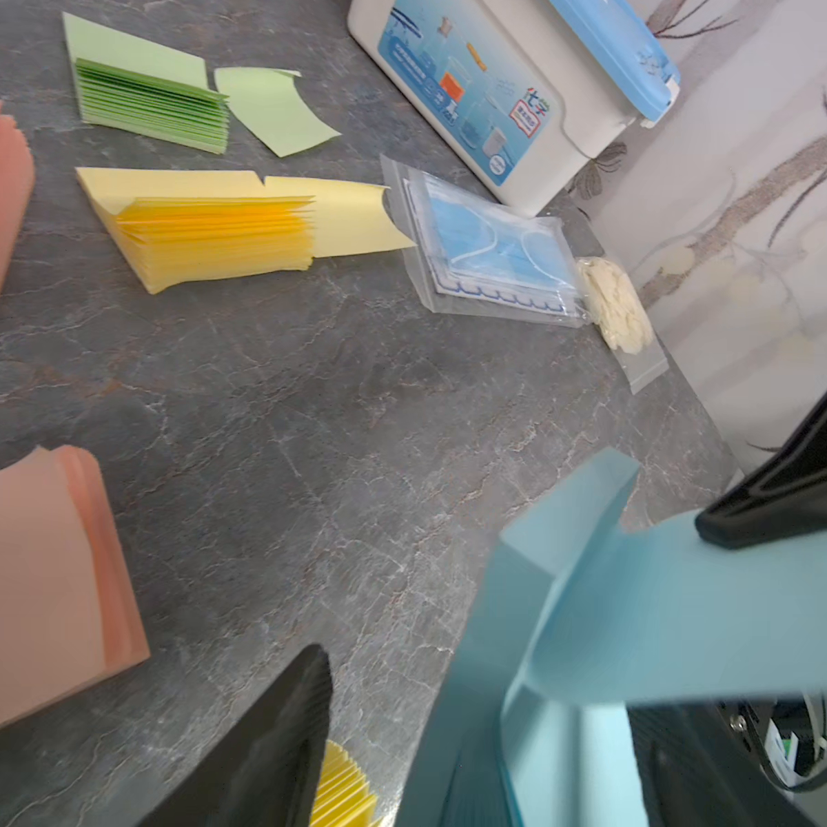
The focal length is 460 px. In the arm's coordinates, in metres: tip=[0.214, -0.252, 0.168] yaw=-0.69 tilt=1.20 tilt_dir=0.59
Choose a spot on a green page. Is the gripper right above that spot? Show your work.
Green page: pixel (266, 105)
Going straight down, the gripper lands at: (257, 723)
Error right in the image ≈ -0.101 m
Error up in the image ≈ 0.385 m
Image right, in the arm's axes = (cos(yaw), sin(yaw)) = (cos(-0.69), sin(-0.69)) = (0.771, -0.637)
Image up, in the arm's axes = (-sin(yaw), cos(yaw)) = (0.637, 0.771)
Move = error right × image right + error up × image up = -0.101 × (0.771, -0.637) + 0.385 × (0.637, 0.771) = (0.167, 0.361) m
Target = tip + move = (0.214, -0.252) + (0.167, 0.361) = (0.381, 0.109) m
Length of the move = √(0.167² + 0.361²) = 0.398 m
Lined up (within 0.02 m)? 0.398 ≥ 0.02, so no
